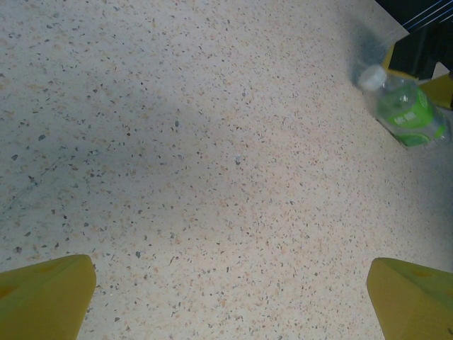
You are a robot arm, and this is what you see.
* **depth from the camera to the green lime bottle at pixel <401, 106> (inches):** 15.0
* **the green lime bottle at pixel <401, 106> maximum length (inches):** 6.3
